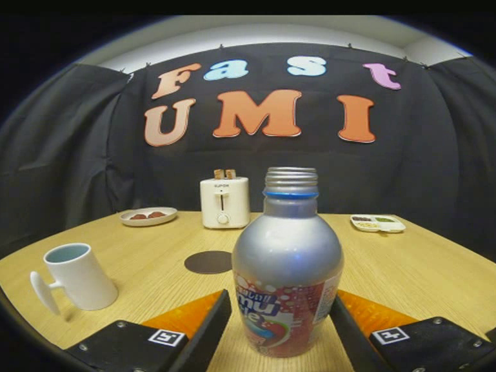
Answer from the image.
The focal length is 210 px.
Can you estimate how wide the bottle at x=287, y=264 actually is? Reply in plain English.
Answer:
Around 0.063 metres, I'd say.
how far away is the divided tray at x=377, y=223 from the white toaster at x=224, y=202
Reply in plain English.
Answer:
Straight line: 0.463 metres.
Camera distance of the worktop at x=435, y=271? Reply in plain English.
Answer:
Somewhere near 0.282 metres.
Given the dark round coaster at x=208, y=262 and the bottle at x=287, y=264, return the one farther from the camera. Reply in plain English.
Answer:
The dark round coaster is further.
